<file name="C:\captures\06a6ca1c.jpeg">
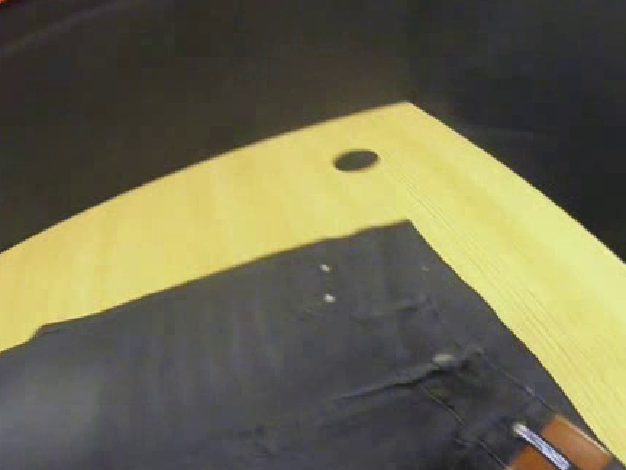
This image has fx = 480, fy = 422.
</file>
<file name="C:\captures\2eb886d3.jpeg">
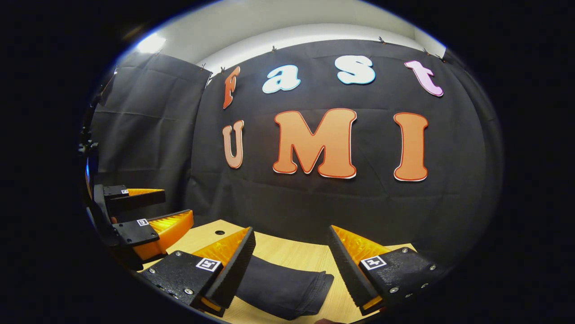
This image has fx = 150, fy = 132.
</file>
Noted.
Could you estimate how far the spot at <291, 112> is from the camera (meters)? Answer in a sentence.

The depth is 0.617 metres.

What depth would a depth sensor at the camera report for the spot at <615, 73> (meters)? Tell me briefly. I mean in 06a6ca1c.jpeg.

Maybe 0.610 metres.

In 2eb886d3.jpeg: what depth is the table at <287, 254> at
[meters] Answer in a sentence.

It's 0.503 metres away.

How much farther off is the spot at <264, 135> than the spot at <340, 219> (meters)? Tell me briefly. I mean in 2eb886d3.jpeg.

Around 0.147 metres, I think.

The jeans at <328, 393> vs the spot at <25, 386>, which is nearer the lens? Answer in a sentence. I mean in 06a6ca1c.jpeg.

I'd say the jeans at <328, 393>.

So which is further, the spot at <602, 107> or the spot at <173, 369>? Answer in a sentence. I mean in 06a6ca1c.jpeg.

That's the spot at <602, 107>.

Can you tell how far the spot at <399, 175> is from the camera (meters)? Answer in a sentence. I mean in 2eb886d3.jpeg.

The depth is 0.437 metres.

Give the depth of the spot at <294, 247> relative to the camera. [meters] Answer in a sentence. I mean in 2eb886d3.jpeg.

The spot at <294, 247> sits about 0.568 metres away.

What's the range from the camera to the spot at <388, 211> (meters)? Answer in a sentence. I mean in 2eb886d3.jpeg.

I'd say 0.460 metres.

